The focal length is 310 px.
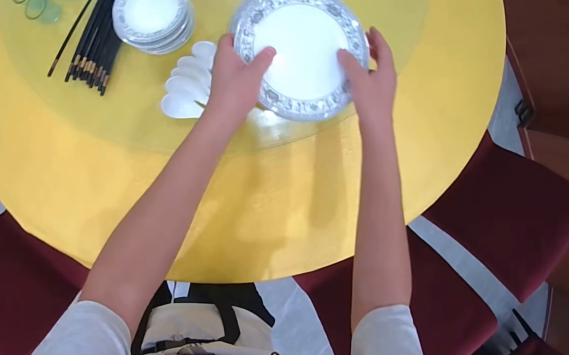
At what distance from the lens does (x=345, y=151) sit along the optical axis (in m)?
0.59

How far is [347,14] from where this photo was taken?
361mm

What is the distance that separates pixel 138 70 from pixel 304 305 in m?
1.54

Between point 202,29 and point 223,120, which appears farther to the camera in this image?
point 202,29

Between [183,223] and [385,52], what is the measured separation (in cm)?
35.0

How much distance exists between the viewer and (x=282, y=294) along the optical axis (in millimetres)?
1559

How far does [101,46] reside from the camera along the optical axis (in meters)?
0.44

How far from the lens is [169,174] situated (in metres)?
0.31

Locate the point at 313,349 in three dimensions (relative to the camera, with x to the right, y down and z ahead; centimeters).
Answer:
(22.1, 99.6, 158.4)

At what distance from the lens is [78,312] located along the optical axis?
219mm

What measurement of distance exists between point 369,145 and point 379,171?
35mm

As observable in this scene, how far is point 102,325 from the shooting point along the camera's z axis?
215 mm

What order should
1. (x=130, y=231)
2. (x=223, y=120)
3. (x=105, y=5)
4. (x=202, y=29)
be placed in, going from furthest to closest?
(x=202, y=29) → (x=105, y=5) → (x=223, y=120) → (x=130, y=231)

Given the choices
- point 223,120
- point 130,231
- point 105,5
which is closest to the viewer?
point 130,231

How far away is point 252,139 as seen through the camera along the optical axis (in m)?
0.56

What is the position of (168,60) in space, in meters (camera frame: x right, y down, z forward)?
(-0.196, -0.213, 0.484)

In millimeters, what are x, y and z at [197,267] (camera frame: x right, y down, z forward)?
(-177, 190, 597)

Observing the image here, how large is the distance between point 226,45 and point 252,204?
318 millimetres

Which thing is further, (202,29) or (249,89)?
(202,29)

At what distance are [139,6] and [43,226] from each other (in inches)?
20.39

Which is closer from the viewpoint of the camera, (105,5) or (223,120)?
(223,120)

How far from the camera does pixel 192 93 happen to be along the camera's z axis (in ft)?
1.56

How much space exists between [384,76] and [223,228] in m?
0.40
